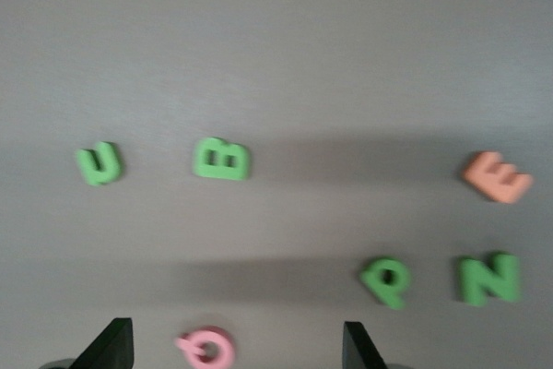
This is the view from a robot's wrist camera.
Say how far the tool tip is from the small green letter at <385, 277>.
[A] 6 cm [B] 12 cm
[B]

